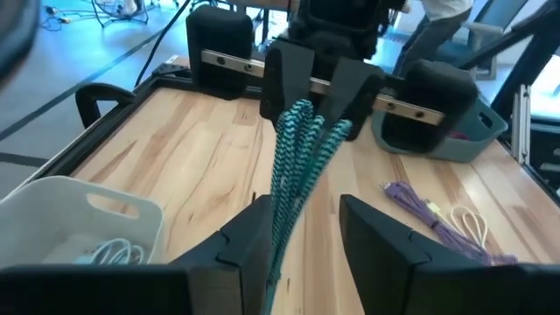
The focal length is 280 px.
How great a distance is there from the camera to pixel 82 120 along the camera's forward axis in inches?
20.84

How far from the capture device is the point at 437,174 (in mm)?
473

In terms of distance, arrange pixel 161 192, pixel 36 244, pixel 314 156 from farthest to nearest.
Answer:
pixel 161 192, pixel 36 244, pixel 314 156

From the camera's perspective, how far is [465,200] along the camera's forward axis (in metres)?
0.428

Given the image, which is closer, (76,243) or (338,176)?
(76,243)

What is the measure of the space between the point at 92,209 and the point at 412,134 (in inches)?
12.03

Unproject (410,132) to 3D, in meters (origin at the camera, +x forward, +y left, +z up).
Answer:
(0.187, -0.085, 0.018)

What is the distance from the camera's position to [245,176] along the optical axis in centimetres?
42.4

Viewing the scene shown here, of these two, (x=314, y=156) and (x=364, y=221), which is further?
(x=314, y=156)

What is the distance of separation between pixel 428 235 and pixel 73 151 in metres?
0.509

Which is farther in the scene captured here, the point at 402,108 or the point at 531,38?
the point at 531,38

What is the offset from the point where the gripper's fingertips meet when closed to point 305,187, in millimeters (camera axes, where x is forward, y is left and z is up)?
(7, 0, 8)

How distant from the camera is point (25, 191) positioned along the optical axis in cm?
25.9

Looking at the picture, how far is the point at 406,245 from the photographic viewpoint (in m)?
0.067

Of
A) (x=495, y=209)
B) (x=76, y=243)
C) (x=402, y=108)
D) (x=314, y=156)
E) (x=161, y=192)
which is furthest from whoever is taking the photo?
(x=495, y=209)

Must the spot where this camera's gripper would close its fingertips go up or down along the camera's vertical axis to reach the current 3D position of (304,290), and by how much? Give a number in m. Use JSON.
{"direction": "down", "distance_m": 0.116}

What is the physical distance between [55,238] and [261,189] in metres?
0.241

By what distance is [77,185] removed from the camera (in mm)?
275

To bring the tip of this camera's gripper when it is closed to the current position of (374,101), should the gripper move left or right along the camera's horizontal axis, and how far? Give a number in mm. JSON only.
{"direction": "right", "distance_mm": 46}

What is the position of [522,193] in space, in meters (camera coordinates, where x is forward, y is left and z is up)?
(0.456, -0.392, -0.055)

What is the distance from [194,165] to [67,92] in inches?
102.30

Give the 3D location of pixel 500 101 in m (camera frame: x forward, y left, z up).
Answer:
(0.568, -0.442, 0.120)

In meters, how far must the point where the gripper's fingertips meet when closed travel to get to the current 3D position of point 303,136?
0.031

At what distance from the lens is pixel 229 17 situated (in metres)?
0.160

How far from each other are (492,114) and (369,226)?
1.825 ft

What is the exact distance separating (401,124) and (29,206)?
1.096 ft

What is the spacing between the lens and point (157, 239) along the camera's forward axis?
24.4 centimetres
